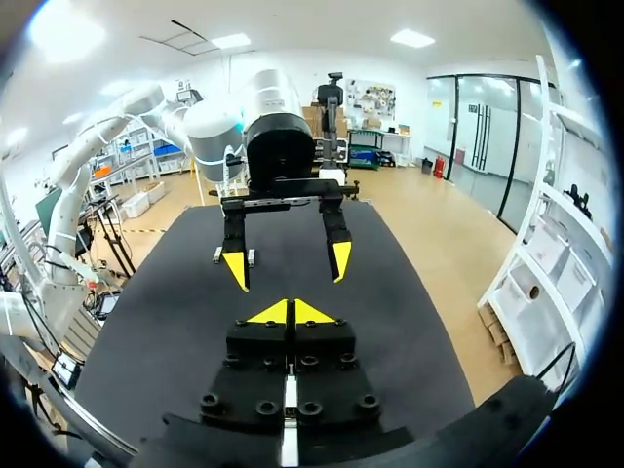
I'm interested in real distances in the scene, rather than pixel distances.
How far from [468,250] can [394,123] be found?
10.786 ft

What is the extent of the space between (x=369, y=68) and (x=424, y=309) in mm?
4459

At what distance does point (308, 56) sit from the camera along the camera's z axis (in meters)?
2.879

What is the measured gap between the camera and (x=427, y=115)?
3.540 metres

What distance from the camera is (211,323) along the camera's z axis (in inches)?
12.19

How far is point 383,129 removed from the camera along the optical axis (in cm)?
374.0

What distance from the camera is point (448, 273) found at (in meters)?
1.324

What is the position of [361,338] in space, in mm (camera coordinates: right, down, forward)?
(101, 180, 285)

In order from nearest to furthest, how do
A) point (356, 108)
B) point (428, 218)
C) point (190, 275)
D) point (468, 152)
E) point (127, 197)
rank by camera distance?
point (190, 275) → point (428, 218) → point (468, 152) → point (127, 197) → point (356, 108)

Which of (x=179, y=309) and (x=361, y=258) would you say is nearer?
(x=179, y=309)

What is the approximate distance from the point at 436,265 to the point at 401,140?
3524mm

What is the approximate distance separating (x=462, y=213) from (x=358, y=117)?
268.3cm

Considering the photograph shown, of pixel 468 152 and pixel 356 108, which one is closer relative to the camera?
pixel 468 152

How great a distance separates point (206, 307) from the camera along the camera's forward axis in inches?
13.32

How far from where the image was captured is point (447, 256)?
149.3 centimetres

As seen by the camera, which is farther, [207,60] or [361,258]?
[207,60]

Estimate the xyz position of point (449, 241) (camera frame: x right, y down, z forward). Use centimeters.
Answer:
(153.9, 14.6, 167.7)

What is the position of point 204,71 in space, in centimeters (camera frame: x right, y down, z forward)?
(-185.7, -306.7, 287.6)

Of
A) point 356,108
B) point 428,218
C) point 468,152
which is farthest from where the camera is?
point 356,108

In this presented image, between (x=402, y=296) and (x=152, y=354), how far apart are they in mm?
474

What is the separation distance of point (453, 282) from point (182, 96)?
16.439 feet

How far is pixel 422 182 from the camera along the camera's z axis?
3.116 metres

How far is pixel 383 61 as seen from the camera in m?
2.931
